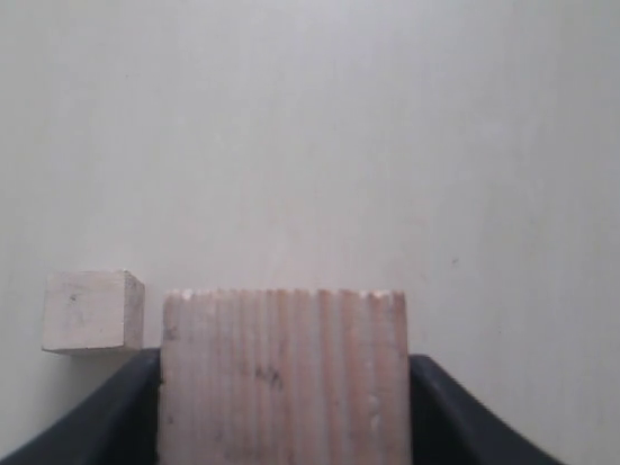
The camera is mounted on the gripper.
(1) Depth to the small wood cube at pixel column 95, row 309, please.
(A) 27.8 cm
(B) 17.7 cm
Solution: A
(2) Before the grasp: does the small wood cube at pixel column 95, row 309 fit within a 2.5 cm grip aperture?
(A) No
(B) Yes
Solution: A
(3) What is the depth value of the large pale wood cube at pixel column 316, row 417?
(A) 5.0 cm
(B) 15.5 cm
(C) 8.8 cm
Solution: C
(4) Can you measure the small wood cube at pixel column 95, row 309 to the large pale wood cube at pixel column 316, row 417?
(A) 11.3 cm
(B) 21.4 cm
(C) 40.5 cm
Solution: B
